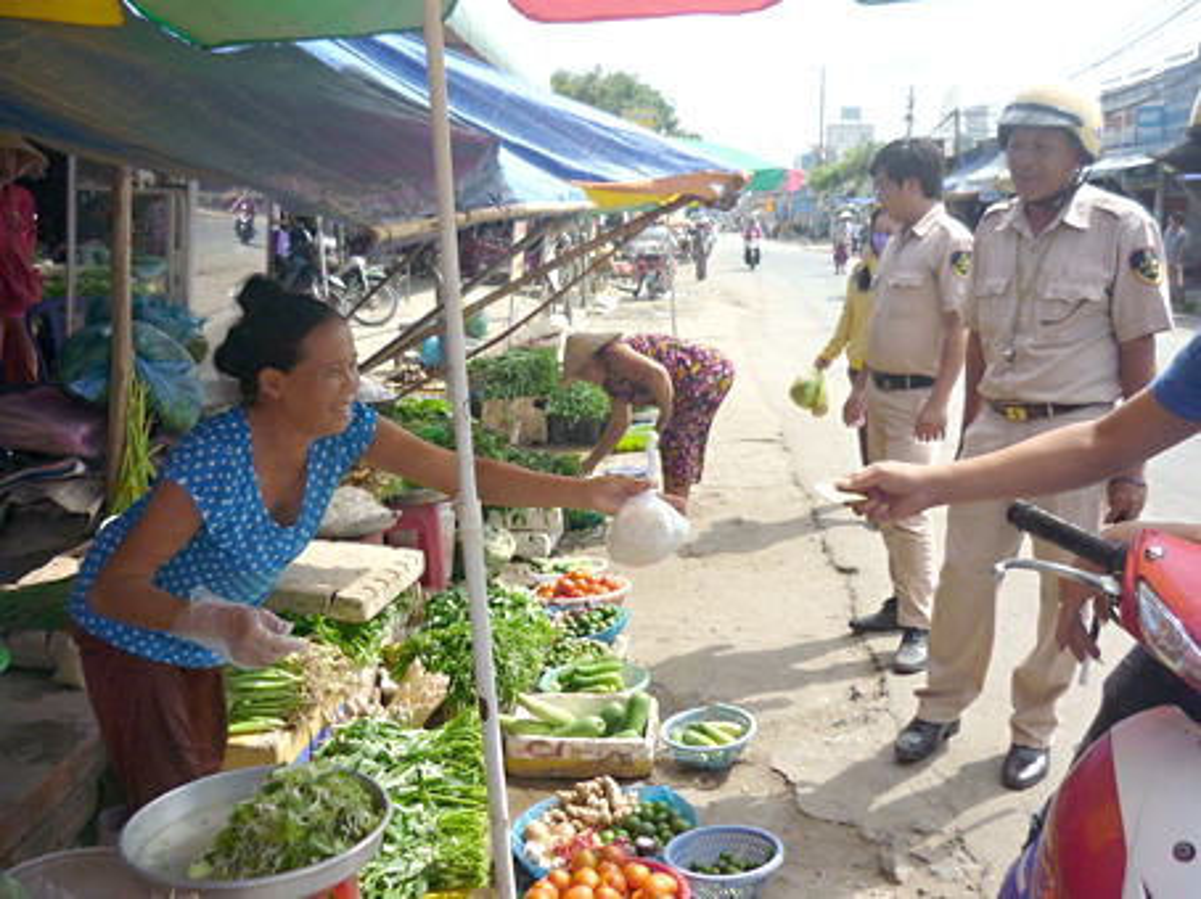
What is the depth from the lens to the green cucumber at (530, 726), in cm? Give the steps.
Edges: (500, 723), (554, 728)
Real size parallel to the image plane: about 21.6 cm
Size in pixels = sqrt((554 - 500)^2 + (728 - 723)^2) = 54 px
Focal length: about 970 px
Distance from the camera = focal length * real size / size in pixels = 970 * 21.6 / 54 = 388.0 cm
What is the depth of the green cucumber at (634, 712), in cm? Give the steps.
Edges: (640, 692), (634, 730)
Real size parallel to the image plane: about 15.5 cm
Size in pixels = sqrt((640 - 634)^2 + (730 - 692)^2) = 38 px
Distance from the camera = focal length * real size / size in pixels = 970 * 15.5 / 38 = 395.7 cm
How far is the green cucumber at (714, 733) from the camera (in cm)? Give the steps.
Edges: (692, 725), (736, 739)
Real size parallel to the image plane: about 18.2 cm
Size in pixels = sqrt((736 - 692)^2 + (739 - 725)^2) = 46 px
Distance from the camera = focal length * real size / size in pixels = 970 * 18.2 / 46 = 383.8 cm
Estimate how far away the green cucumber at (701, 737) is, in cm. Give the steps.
Edges: (681, 739), (716, 742)
Real size parallel to the image plane: about 13.8 cm
Size in pixels = sqrt((716 - 681)^2 + (742 - 739)^2) = 35 px
Distance from the camera = focal length * real size / size in pixels = 970 * 13.8 / 35 = 382.5 cm
